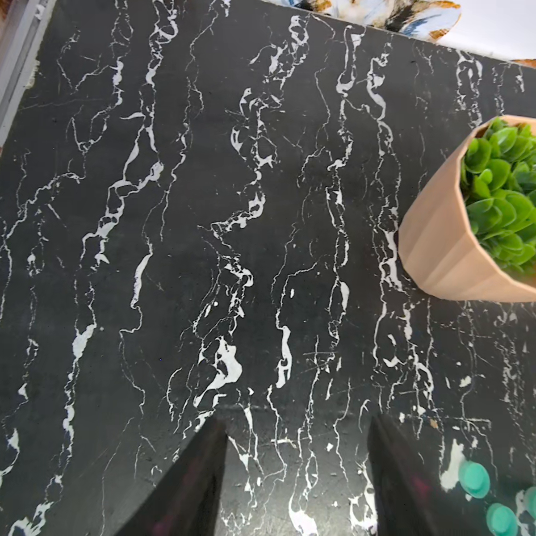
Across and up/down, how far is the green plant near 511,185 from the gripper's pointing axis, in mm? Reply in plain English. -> In the end effector's frame, pointing the fingers straight at the green plant near 511,185 calls for a shift of 145mm to the right and 39mm up.
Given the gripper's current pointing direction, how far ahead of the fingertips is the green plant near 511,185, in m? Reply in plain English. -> The axial distance from the jaws to the green plant near 511,185 is 0.144m.
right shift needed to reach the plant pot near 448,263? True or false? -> true
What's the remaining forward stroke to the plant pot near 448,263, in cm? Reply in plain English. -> Looking down the gripper's axis, the fingertips are behind the plant pot near 448,263 by 14.4cm.
